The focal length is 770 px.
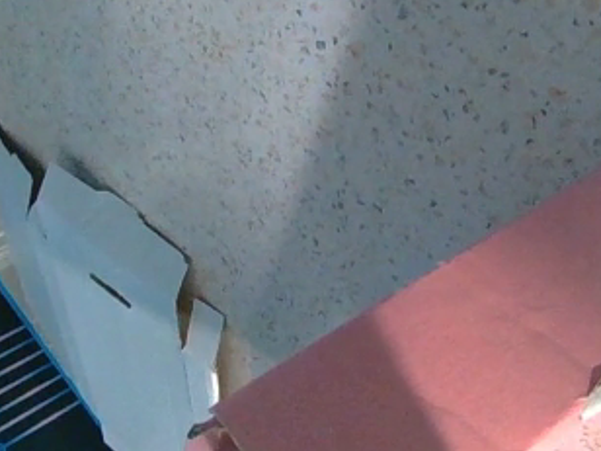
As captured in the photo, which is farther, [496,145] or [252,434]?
[496,145]

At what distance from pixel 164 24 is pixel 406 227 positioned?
138 mm

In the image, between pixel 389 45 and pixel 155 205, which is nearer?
pixel 389 45

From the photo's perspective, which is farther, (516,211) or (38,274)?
(38,274)

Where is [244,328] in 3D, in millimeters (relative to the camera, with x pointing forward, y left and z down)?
(395, 28, 54)

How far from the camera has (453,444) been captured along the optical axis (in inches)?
3.71

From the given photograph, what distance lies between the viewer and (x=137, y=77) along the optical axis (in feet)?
1.187

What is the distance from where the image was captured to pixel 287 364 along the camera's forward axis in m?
0.097

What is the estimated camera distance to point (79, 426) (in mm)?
839

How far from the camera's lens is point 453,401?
9.8 cm

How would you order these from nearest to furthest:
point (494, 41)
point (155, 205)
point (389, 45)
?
point (494, 41) → point (389, 45) → point (155, 205)

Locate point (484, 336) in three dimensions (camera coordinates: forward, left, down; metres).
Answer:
(0.104, -0.026, 0.016)

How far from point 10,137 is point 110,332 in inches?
6.48

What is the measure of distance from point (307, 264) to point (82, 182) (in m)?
0.195

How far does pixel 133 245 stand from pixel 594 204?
13.36 inches

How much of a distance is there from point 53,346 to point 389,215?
60.9cm

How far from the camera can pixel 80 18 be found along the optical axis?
1.249 ft

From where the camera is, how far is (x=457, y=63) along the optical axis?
8.16 inches

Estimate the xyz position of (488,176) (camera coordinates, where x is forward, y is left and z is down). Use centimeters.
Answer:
(21.5, -5.3, -1.4)

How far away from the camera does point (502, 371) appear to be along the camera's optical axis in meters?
0.102

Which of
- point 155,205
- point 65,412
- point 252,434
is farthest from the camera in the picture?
point 65,412

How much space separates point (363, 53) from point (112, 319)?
1.003ft

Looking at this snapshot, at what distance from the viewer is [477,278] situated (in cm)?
11.0
